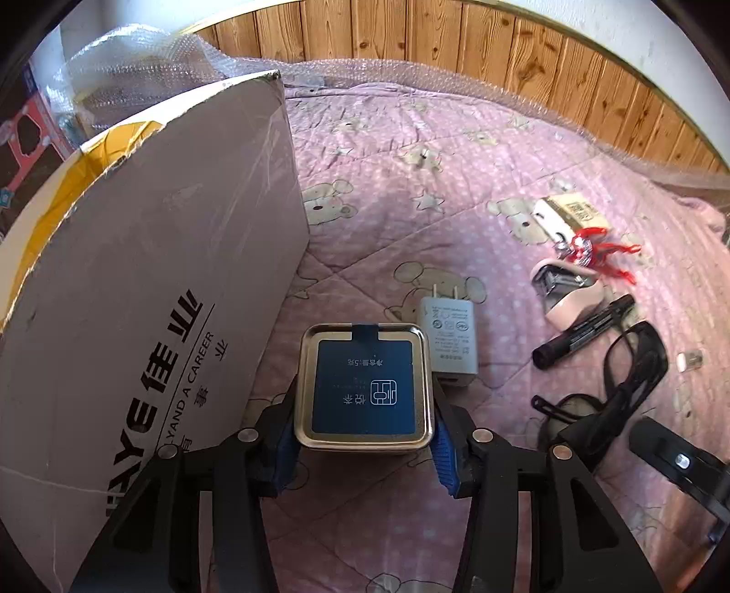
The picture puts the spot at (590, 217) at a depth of 18 cm.
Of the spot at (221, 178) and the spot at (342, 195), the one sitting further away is the spot at (342, 195).
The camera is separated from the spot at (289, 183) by 14 cm.
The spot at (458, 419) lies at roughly 9 cm from the camera.
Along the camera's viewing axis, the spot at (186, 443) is 8 cm out.
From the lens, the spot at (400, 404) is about 9 cm away.
